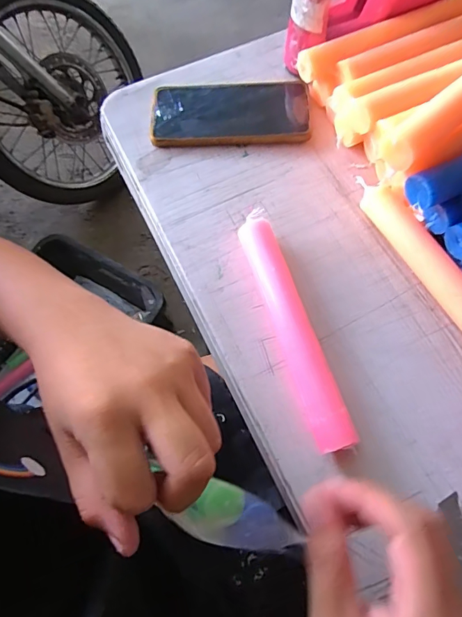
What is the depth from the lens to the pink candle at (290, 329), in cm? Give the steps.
Edges: (245, 220), (340, 450)
Real span across the view ≈ 19.9 cm
Span in pixels = sqrt((340 - 245)^2 + (450 - 220)^2) = 249 px
Focal length ≈ 430 px
Depth = focal length * real span / span in pixels = 430 * 19.9 / 249 = 34.4 cm
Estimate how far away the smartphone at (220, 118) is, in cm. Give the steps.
Edges: (151, 118), (310, 112)
Real span across the view ≈ 16.6 cm
Span in pixels = sqrt((310 - 151)^2 + (118 - 112)^2) = 159 px
Depth = focal length * real span / span in pixels = 430 * 16.6 / 159 = 44.9 cm
